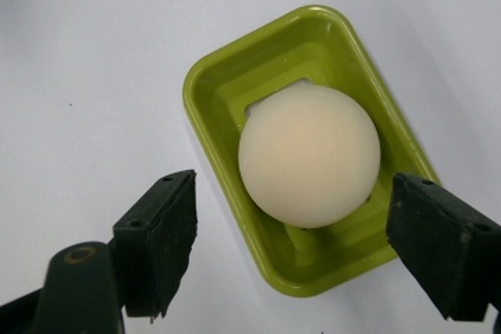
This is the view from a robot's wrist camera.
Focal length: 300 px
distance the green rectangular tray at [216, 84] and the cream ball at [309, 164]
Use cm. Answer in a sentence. The Euclidean distance from the green rectangular tray at [216, 84] to the cream ball at [309, 164] measures 7.2cm.
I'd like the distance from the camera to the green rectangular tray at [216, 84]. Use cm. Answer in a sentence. The camera sees the green rectangular tray at [216, 84] at a depth of 16.6cm.
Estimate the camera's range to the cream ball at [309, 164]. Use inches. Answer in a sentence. Measured from the camera, the cream ball at [309, 164] is 5.2in away.
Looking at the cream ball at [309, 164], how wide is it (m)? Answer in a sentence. The cream ball at [309, 164] has a width of 0.064m.
